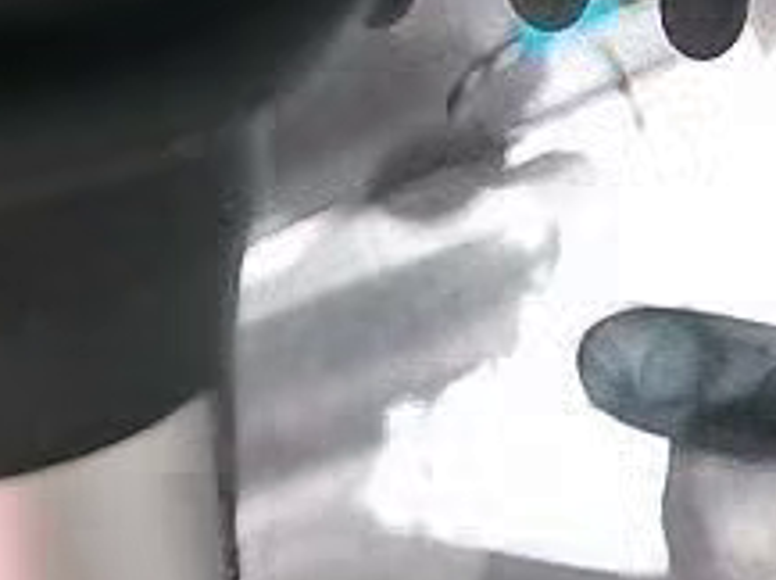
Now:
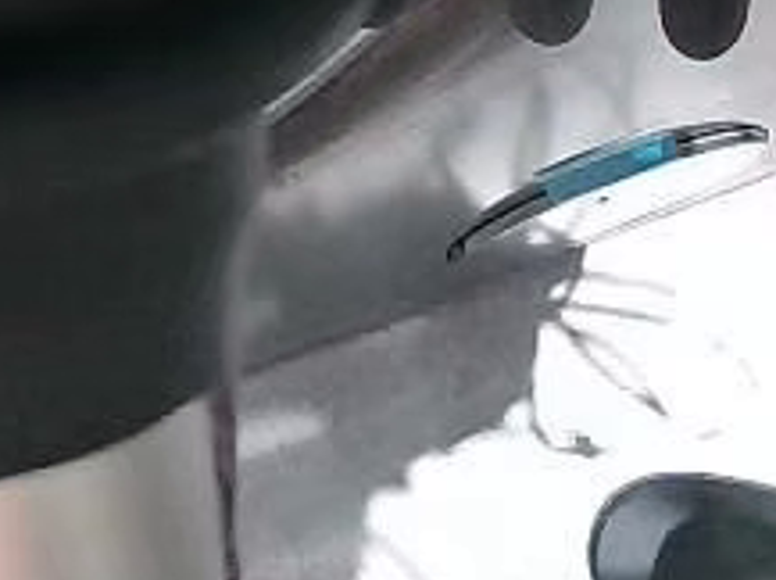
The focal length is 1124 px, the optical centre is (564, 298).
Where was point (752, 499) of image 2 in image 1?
[707, 317]
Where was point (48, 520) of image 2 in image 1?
on the gripper
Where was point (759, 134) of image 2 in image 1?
out of view
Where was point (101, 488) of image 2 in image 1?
on the gripper
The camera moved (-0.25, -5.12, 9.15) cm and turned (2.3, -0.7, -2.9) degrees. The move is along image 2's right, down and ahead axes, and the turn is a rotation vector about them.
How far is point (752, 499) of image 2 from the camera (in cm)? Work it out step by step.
Same point in image 1: (707, 317)
Lens distortion: small
Corrected for the turn = (707, 317) rotated by (-2.3, 0.7, 2.9) degrees = (719, 370)
Disparity in y = 370 - 499 = -129 px
Pixels from centre = 370 - 298 = 72 px
Depth = (focal length · move down - pixels from centre · move ahead) / disparity = (1124 · (-5.12) - 72 · 9.15) / (-129) = (-5754.88 - 658.8) / (-129) = -6413.68 / (-129) = 49.7 cm
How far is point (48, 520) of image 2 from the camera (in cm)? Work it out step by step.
Same point in image 1: it moves with the camera, so can't triangulate
Depth ≈ 7.5 cm
